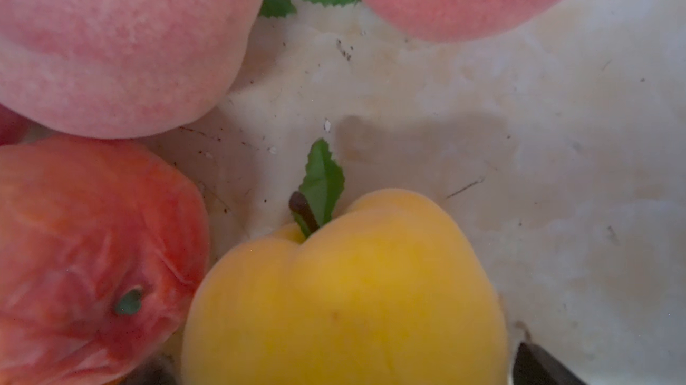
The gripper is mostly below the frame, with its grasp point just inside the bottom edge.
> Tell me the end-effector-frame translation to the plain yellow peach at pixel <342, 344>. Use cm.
left 0.1, up 2.6 and back 1.3
